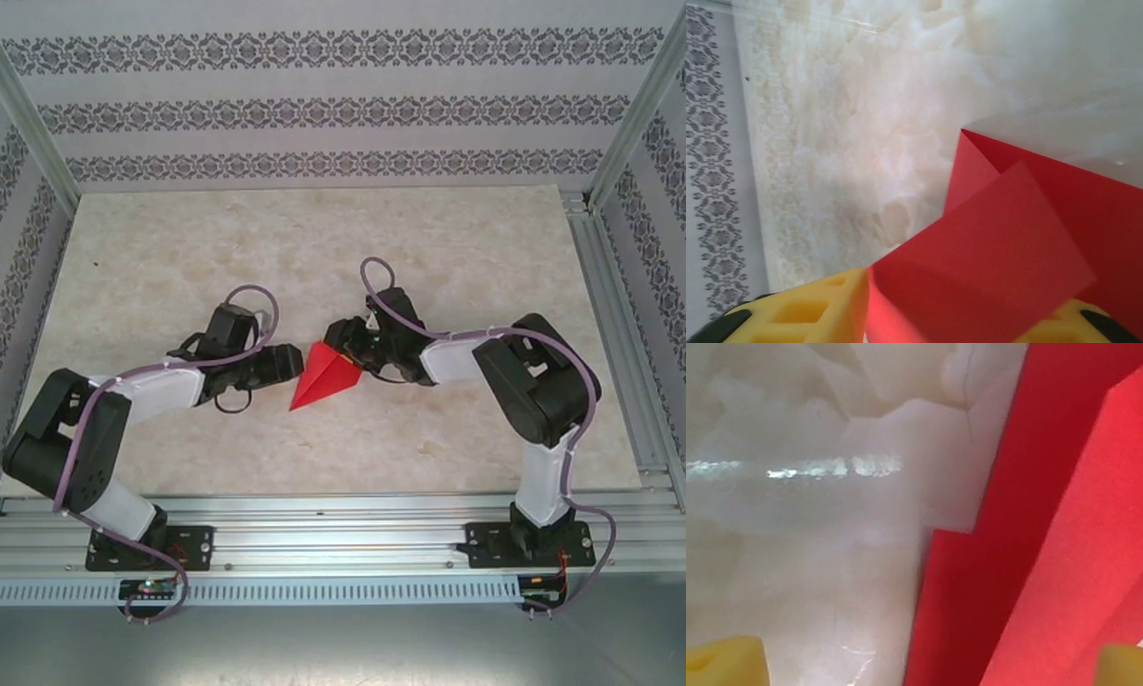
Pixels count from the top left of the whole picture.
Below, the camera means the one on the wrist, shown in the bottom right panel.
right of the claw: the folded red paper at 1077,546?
yep
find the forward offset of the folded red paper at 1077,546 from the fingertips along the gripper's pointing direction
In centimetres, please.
3.4
